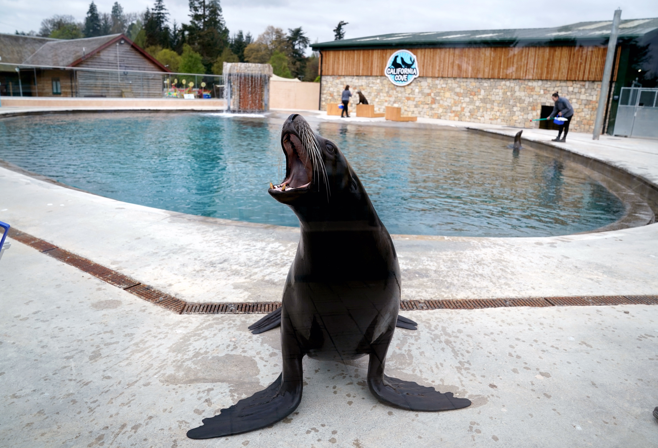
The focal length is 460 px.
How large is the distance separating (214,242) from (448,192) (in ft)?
16.0

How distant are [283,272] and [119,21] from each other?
3.40 metres

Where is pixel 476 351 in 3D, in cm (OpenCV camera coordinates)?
(75, 65, 236)

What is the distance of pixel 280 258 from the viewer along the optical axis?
3.63 metres

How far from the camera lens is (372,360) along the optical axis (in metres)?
2.00

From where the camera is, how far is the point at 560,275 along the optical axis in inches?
136

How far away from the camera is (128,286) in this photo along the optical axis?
298 centimetres

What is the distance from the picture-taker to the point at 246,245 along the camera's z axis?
393 cm

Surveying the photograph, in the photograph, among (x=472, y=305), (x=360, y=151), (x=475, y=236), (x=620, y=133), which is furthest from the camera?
(x=620, y=133)

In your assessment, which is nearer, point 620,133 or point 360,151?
point 360,151

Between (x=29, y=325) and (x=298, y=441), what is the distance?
1.65 meters

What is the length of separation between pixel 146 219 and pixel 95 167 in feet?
16.4

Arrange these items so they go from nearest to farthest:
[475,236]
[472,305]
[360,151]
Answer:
[472,305] < [475,236] < [360,151]

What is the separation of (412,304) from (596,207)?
5.70 metres

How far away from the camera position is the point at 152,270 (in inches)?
129

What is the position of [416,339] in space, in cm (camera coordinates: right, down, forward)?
(47, 61, 246)

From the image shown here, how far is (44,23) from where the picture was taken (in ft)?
15.4

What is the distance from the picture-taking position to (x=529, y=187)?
839 centimetres

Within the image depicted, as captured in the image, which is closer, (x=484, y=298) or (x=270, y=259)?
(x=484, y=298)

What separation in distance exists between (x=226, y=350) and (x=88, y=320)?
2.76 ft

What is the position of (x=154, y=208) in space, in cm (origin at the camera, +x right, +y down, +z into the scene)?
(-194, -17, 516)

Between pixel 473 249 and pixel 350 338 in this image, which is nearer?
pixel 350 338

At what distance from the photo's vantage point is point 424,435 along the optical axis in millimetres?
1759
